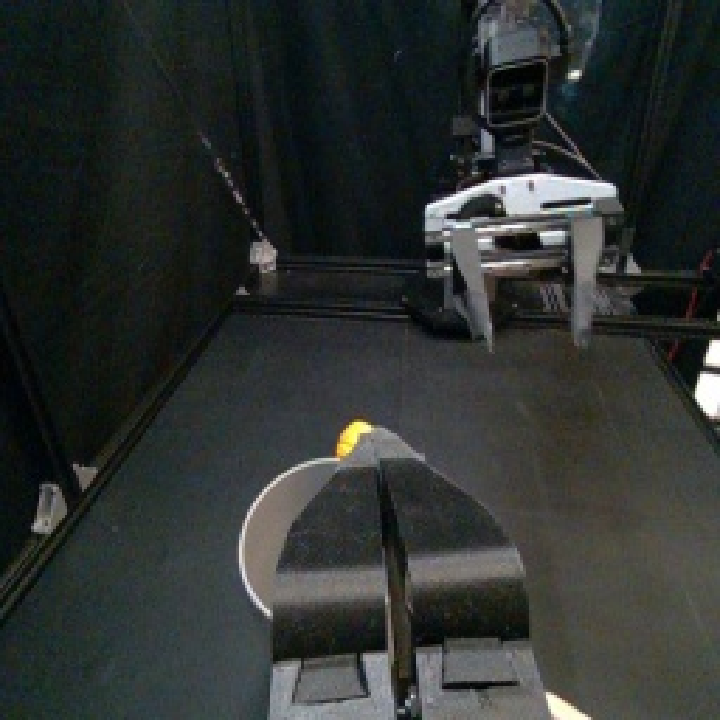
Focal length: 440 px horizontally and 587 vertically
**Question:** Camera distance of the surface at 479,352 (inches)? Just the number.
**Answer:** 29.6

